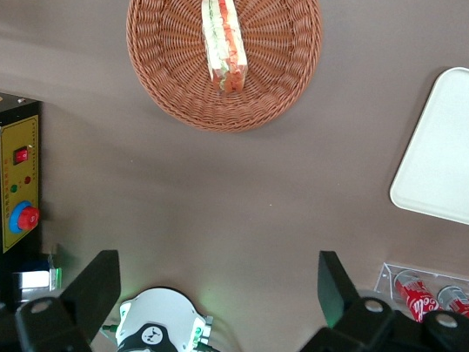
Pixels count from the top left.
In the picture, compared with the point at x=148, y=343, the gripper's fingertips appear higher.
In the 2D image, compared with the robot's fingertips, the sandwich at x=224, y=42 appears higher.
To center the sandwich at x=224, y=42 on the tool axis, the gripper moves 0.6in to the left and 5.7in up.
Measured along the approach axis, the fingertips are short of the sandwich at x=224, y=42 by 12.6in.
